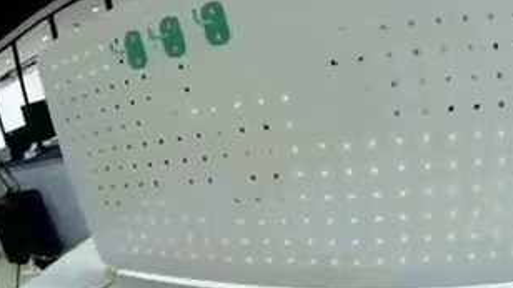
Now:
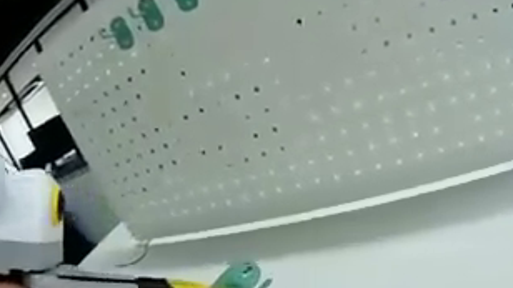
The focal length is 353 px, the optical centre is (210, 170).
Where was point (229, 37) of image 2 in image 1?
[255, 87]
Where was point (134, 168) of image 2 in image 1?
[117, 196]
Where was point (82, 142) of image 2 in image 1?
[68, 152]
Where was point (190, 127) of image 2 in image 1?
[188, 171]
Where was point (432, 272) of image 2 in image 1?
out of view
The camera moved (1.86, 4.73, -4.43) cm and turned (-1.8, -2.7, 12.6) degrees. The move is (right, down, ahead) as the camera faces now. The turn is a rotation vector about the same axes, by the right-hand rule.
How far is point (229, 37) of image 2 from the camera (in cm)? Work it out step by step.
Same point in image 1: (255, 87)
Lens distortion: too large to triangulate
Depth by eye ≈ 37.0 cm
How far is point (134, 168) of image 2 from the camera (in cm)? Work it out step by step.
Same point in image 1: (117, 196)
Lens distortion: small
With the camera's turn undone = (117, 196) rotated by (1.8, 2.7, -12.6) degrees = (141, 202)
Shift in y = 202 - 168 = 34 px
Pixels from centre = 202 - 170 = 32 px
Depth = (focal length · move down - pixels from centre · move ahead) / shift = (353 · 4.73 - 32 · (-4.43)) / 34 = (1669.69 - (-141.76)) / 34 = 1811.45 / 34 = 53.3 cm
